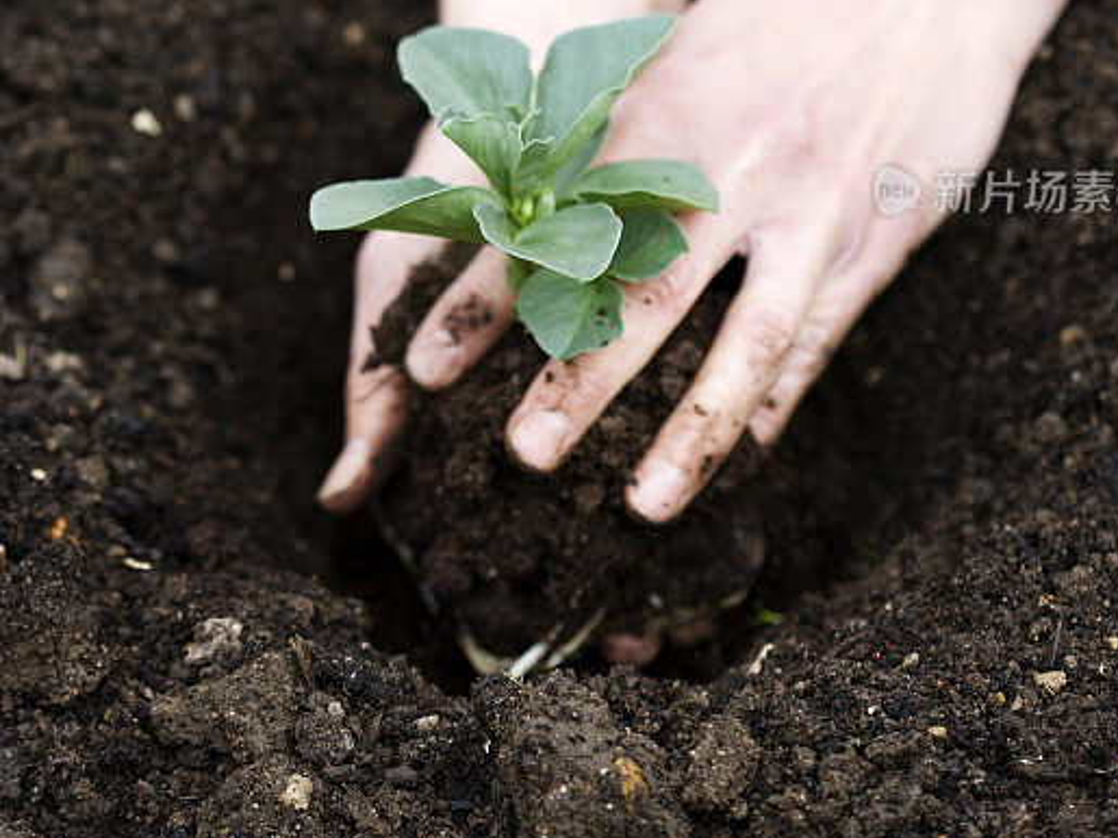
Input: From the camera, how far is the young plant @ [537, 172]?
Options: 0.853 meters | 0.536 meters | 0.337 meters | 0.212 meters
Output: 0.536 meters
